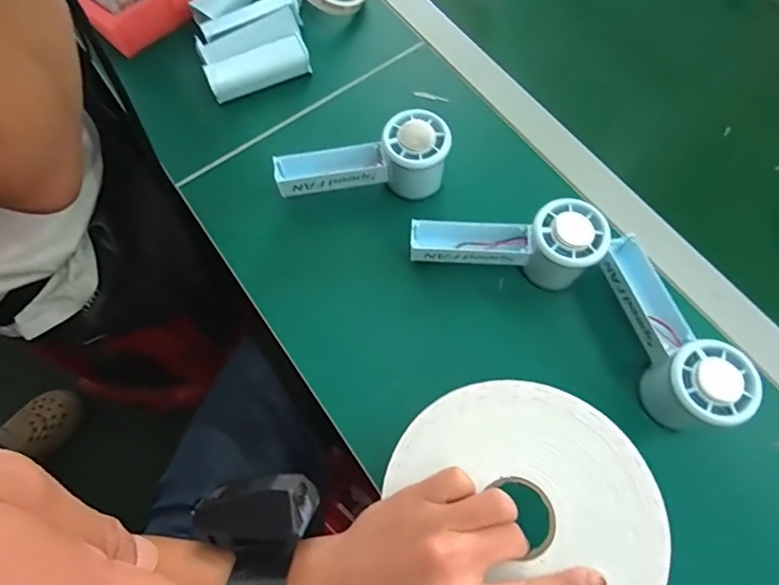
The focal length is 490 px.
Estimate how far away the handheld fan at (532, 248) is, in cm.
40.4
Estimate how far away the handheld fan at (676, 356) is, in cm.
37.2
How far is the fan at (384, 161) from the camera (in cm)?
43.6
